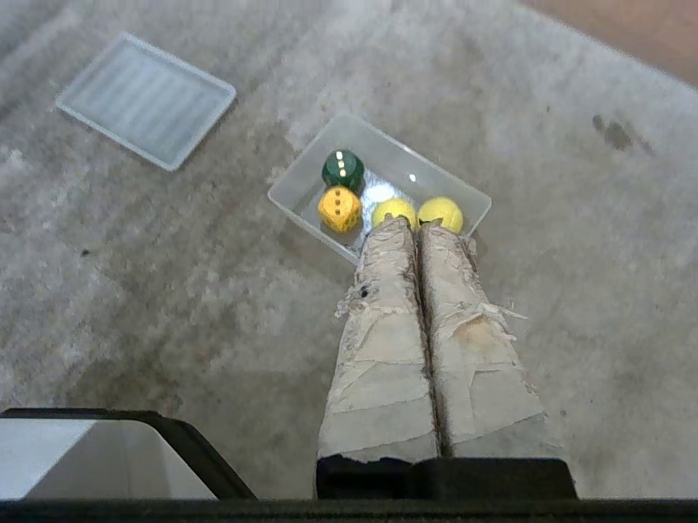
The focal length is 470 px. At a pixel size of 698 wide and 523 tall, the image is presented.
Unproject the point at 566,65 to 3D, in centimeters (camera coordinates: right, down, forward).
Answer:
(36.9, -33.2, 77.6)

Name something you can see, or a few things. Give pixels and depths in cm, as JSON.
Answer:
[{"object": "box", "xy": [416, 157], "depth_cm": 68.5}]

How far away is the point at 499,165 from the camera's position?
726mm

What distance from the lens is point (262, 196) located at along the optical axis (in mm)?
749

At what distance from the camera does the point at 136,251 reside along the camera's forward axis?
0.737 metres

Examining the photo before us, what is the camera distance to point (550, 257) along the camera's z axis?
671 millimetres

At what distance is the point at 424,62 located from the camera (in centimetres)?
80.4

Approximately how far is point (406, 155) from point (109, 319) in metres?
0.500

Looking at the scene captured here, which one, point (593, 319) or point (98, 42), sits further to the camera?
point (98, 42)

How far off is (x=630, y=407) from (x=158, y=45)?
3.169ft

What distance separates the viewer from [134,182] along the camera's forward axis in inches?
30.63

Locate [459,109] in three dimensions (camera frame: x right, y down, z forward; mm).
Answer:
(181, -250, 766)

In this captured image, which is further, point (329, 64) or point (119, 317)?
point (329, 64)

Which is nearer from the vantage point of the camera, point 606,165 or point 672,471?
point 672,471

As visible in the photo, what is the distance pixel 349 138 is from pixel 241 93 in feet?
0.687

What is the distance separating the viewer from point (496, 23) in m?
0.818

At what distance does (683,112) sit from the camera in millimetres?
727

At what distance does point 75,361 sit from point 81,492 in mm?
346
